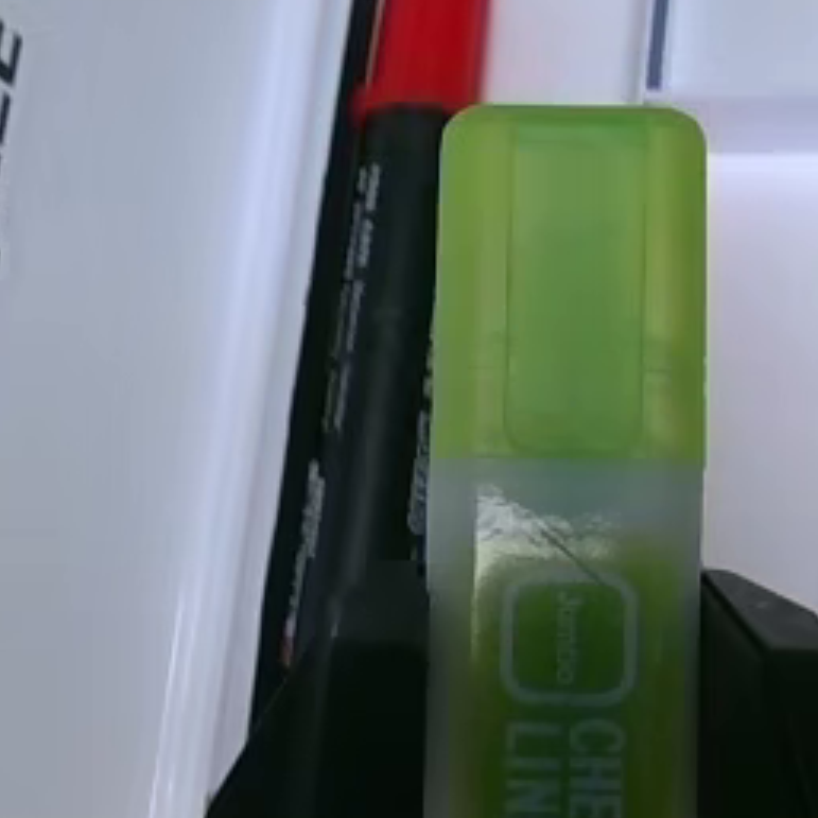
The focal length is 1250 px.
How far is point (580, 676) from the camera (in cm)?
10.3
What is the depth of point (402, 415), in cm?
17.9
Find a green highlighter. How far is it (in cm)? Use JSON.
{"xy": [571, 319], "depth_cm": 10.7}
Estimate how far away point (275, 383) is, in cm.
18.3
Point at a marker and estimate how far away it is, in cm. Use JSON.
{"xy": [364, 482], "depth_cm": 17.6}
